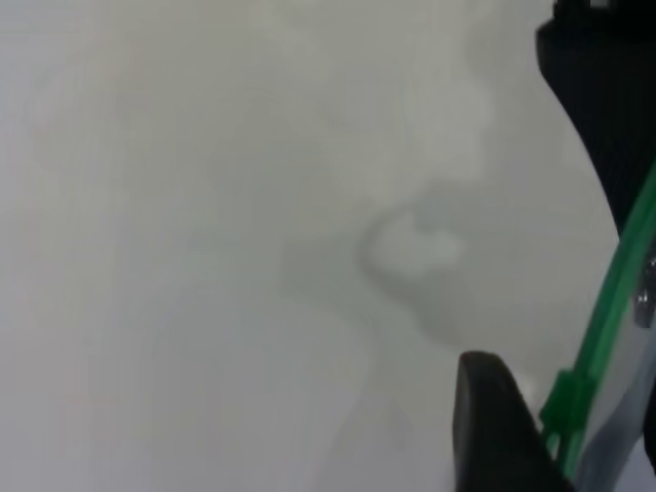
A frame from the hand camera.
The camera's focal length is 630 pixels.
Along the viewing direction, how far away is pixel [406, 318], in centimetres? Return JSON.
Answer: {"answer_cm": 29.6}
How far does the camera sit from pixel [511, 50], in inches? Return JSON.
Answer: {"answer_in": 12.9}
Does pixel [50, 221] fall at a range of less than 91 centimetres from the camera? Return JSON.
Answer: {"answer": true}
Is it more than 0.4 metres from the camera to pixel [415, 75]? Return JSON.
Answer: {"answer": false}
